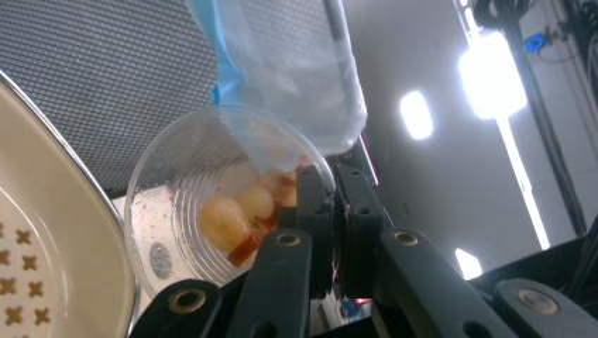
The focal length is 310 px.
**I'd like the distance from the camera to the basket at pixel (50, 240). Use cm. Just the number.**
13.2

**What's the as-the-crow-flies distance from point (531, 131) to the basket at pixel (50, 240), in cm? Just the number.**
281.9

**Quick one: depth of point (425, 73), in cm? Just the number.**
259.6

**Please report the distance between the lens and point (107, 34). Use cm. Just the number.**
17.0

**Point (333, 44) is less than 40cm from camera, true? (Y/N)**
Y

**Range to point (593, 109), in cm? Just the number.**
202.7

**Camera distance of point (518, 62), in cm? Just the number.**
216.7

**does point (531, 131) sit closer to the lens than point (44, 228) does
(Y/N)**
N

